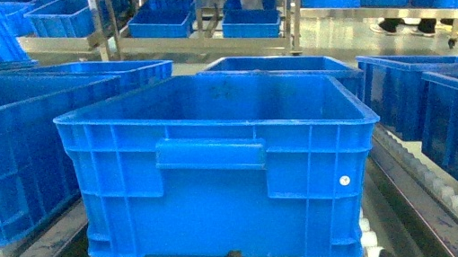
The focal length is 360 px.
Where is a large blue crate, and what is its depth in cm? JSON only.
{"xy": [257, 151], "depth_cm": 32.9}
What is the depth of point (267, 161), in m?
0.346
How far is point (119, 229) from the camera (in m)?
0.388
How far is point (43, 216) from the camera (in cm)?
48.4
